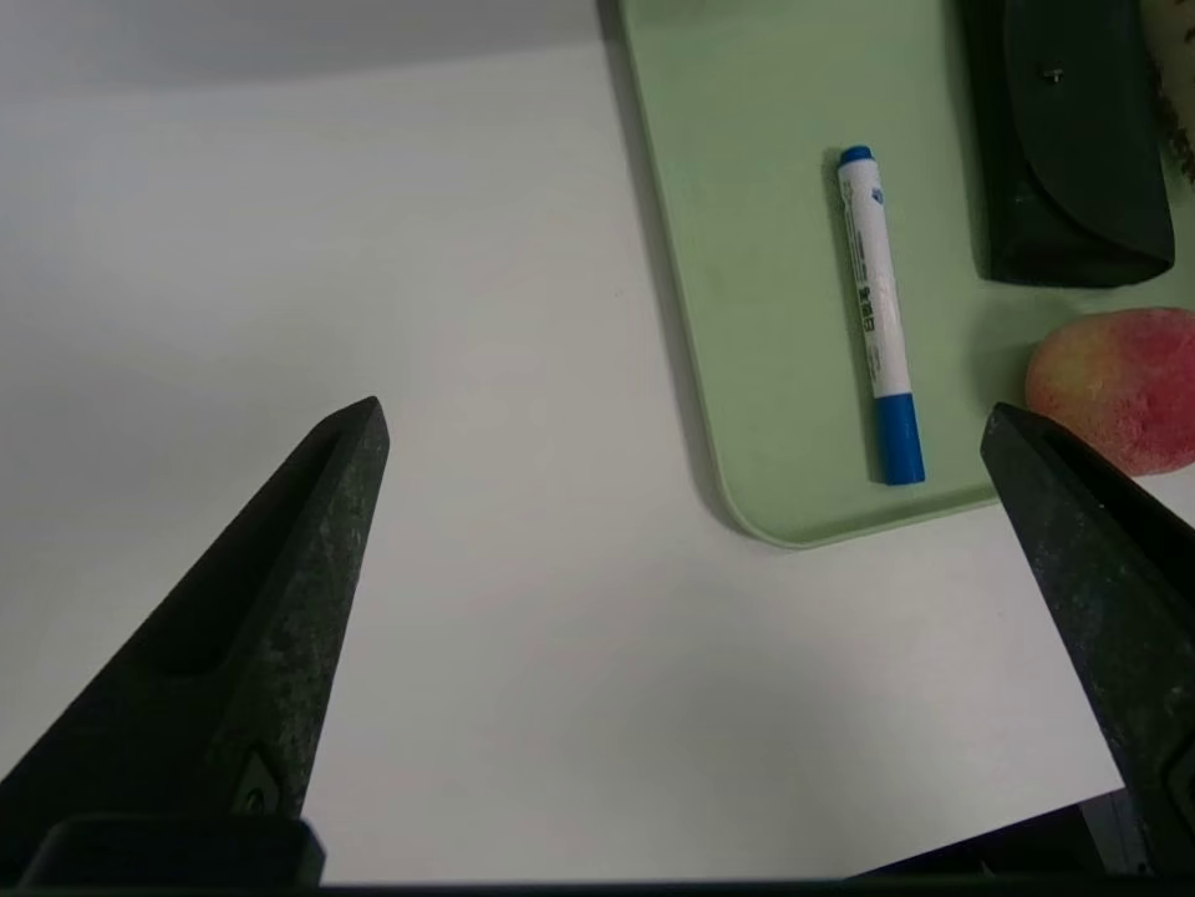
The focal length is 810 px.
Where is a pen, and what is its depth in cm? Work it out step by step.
Pixel: (855, 166)
Edges: (854, 146), (904, 484)
Span in the image = sqrt((904 - 854)^2 + (484 - 146)^2) = 342 px
True span ≈ 14.3 cm
Distance = focal length * true span / span in the image = 810 * 14.3 / 342 = 33.9 cm
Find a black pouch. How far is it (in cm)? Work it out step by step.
Pixel: (1059, 70)
Edges: (980, 148), (1161, 131)
Span in the image = sqrt((1161 - 980)^2 + (148 - 131)^2) = 182 px
True span ≈ 7.3 cm
Distance = focal length * true span / span in the image = 810 * 7.3 / 182 = 32.5 cm
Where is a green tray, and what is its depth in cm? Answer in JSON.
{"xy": [778, 79], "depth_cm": 34.8}
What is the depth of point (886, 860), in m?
0.339
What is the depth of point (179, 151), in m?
0.305
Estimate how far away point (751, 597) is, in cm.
33.4
